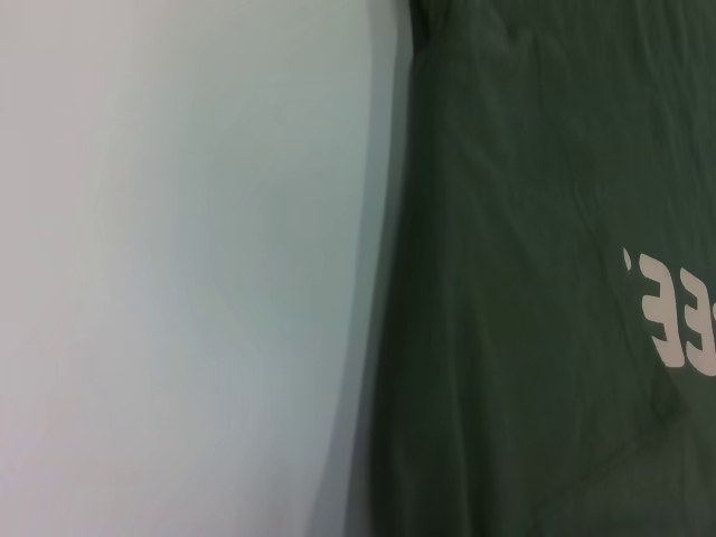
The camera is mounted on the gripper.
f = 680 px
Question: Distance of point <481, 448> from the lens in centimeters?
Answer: 21.4 cm, roughly.

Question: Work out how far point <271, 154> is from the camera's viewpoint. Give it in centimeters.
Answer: Close to 19.8 cm.

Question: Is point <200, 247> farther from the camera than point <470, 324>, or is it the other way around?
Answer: My answer is point <470, 324>.

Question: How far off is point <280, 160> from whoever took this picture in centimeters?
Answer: It's about 19.9 cm away.

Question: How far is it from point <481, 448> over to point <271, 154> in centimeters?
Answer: Somewhere around 11.1 cm.

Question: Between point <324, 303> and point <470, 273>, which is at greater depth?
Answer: Point <470, 273>.

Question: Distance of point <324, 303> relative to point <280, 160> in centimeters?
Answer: Close to 4.4 cm.

